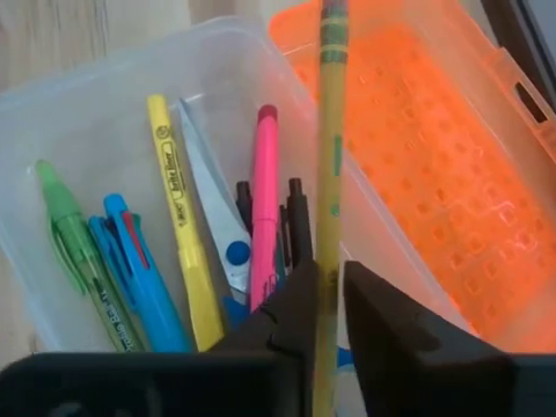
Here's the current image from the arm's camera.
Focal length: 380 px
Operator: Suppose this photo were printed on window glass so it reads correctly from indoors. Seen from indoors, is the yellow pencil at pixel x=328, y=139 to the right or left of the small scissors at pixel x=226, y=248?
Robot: Right.
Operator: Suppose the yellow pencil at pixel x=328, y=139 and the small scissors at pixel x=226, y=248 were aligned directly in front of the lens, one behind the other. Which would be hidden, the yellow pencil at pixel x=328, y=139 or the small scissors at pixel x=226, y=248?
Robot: The small scissors.
